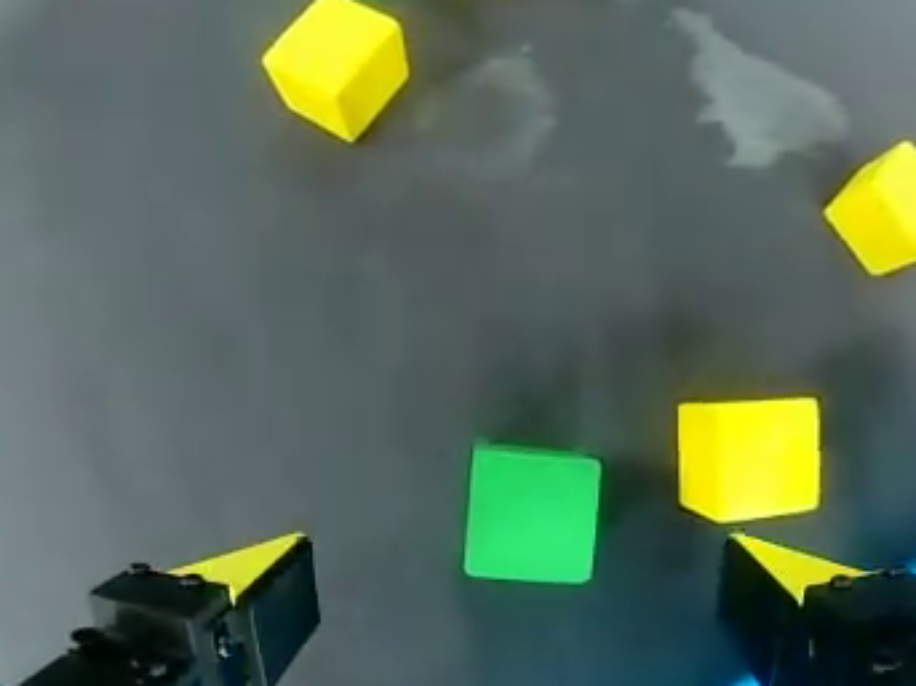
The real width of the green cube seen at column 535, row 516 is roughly 1 inch.
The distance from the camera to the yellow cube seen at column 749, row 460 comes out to 5 inches.
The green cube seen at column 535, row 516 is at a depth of 5 inches.
